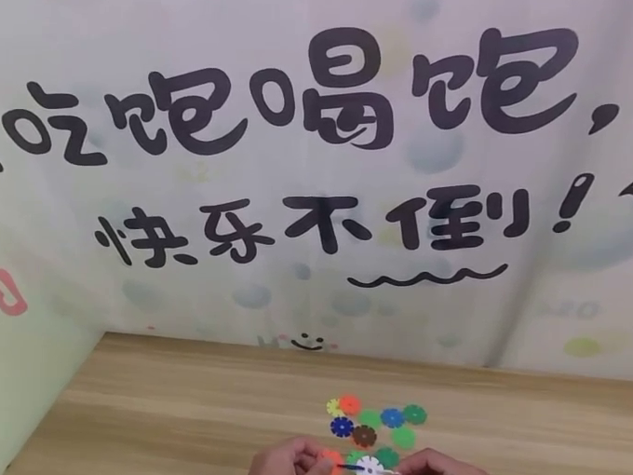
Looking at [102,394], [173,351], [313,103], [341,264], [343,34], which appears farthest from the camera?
[173,351]

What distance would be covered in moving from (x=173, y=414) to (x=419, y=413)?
35.8 centimetres

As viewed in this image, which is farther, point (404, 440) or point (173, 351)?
point (173, 351)

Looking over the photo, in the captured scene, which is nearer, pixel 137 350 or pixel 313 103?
pixel 313 103

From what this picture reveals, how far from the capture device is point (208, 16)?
1.346 feet

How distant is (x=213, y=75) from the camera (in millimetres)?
453

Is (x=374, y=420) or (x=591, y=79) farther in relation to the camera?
(x=374, y=420)

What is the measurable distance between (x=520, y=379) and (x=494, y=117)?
0.472m

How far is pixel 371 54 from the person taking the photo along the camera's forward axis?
0.426 metres

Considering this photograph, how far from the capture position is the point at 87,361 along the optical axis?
0.738m

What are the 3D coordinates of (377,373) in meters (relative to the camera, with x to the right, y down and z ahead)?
(0.096, 0.241, 0.724)

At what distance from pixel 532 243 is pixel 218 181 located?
1.275 ft

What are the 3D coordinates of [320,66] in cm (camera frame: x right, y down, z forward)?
(0.3, -18.7, 44.1)

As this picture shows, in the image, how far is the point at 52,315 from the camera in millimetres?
654

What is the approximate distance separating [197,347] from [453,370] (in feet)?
1.408

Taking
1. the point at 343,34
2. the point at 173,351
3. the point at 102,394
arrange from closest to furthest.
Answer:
the point at 343,34 → the point at 102,394 → the point at 173,351

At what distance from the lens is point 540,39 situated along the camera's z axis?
40.4cm

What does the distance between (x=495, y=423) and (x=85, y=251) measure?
63.9cm

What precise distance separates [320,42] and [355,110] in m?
0.080

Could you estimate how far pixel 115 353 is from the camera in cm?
75.5

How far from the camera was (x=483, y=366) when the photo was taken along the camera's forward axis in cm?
72.9

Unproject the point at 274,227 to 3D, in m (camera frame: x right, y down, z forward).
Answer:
(-0.057, -0.014, 0.587)

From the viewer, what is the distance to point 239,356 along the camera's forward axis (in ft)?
2.455
